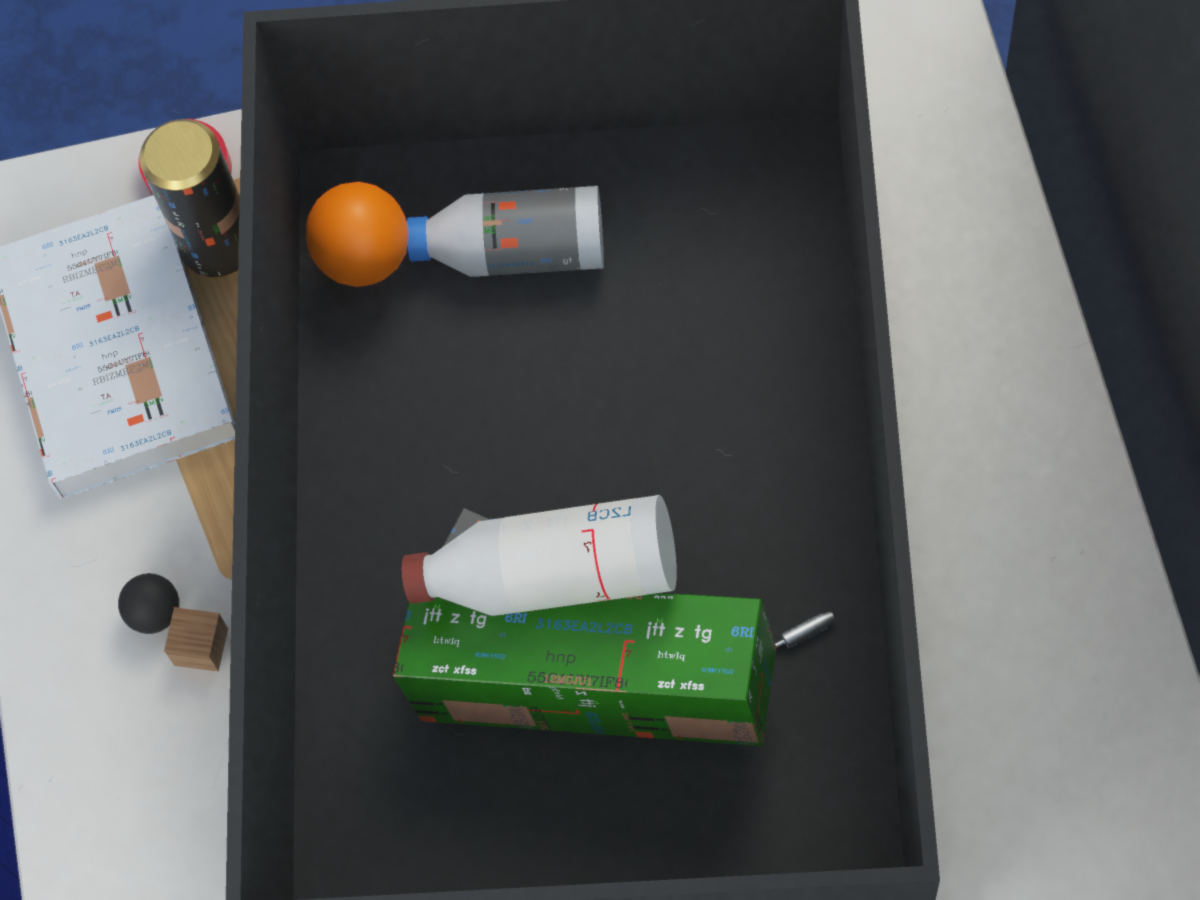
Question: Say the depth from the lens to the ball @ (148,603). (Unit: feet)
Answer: 5.5 feet.

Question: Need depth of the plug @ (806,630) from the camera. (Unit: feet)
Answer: 5.4 feet.

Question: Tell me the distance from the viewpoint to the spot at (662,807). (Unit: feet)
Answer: 5.3 feet.

